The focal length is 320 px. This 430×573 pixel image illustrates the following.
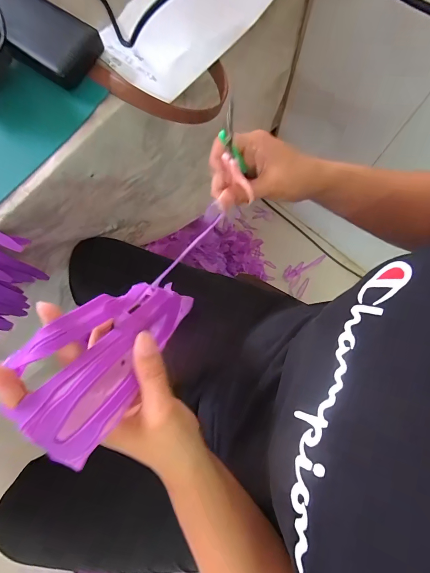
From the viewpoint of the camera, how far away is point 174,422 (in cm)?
22.2

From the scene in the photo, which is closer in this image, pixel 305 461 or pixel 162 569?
pixel 305 461

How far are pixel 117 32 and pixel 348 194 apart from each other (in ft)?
1.12

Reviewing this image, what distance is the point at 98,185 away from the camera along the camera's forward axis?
449 mm

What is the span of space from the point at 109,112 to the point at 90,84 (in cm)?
3.9

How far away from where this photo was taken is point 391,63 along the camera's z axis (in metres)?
0.57

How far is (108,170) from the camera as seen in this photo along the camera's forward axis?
0.41 meters

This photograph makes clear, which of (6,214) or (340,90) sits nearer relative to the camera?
(6,214)

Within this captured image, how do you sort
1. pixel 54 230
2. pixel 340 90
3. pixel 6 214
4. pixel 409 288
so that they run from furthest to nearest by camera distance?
pixel 340 90 > pixel 54 230 > pixel 6 214 > pixel 409 288

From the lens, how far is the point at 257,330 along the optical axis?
38.8 cm

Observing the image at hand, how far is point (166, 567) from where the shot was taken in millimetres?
433

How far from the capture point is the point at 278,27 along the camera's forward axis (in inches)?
20.26

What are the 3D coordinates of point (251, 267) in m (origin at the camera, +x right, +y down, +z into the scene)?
(0.123, -0.057, 1.058)

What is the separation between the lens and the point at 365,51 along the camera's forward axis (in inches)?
21.95

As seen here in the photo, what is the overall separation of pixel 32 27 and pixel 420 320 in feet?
1.61

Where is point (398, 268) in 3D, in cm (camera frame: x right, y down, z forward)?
(15.0, -1.3, 25.9)

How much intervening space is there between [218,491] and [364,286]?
21.1 cm

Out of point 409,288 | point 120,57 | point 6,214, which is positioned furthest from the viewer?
point 120,57

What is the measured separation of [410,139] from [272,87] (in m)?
0.33

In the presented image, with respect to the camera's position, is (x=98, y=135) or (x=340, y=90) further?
(x=340, y=90)

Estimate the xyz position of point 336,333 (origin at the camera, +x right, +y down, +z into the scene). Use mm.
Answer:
(99, 40, 257)

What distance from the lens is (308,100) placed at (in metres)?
0.72

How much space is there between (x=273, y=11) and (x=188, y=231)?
0.51m
